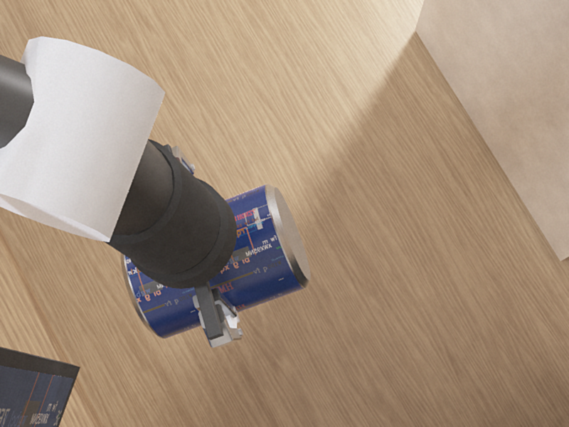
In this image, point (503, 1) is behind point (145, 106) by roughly 0.88 m.
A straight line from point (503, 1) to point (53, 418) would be 0.88 m long.
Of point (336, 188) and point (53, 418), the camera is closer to point (53, 418).
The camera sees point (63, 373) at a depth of 0.70 m.
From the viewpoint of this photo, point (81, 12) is 1.78 m away.
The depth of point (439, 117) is 1.73 m.
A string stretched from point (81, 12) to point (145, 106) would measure 1.37 m.
